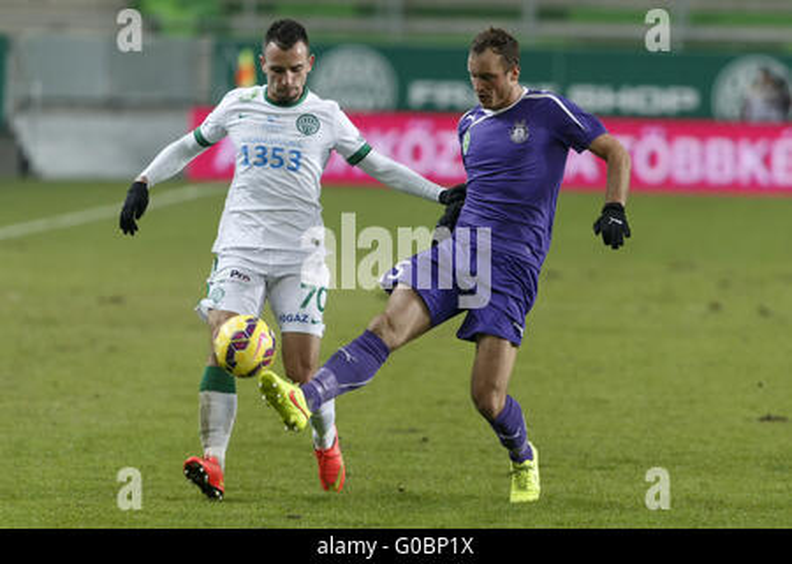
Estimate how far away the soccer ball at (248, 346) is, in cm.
1375.0
